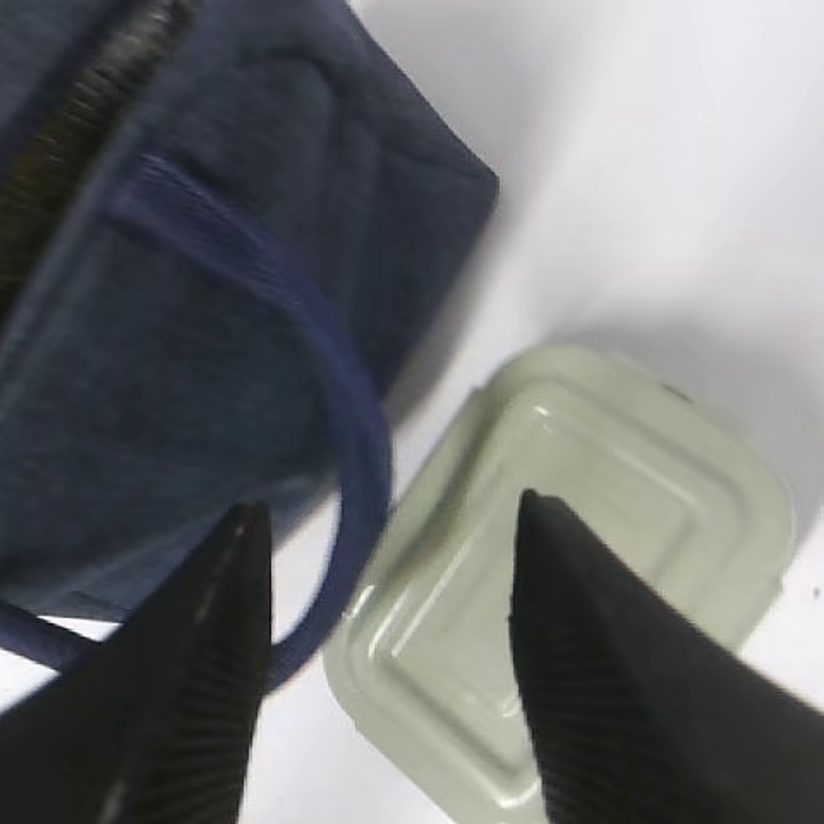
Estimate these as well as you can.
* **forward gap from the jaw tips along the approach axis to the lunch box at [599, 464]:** 131 mm
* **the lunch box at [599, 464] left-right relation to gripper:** Right
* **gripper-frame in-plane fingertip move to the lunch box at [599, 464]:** 69 mm to the right / 62 mm down
